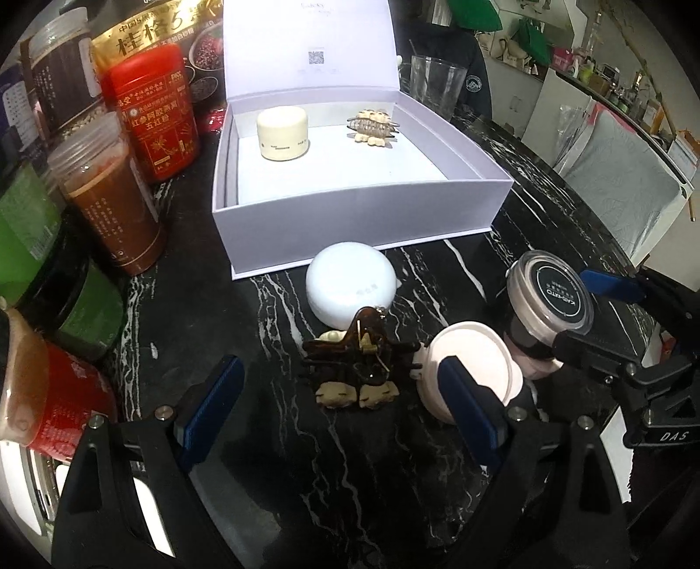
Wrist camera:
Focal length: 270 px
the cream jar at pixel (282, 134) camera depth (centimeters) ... 23
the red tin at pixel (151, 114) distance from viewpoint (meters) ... 0.17
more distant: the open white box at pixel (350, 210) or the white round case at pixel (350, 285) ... open white box
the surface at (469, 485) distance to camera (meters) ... 0.11
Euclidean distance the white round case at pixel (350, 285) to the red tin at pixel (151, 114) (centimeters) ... 25
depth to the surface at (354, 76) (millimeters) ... 269
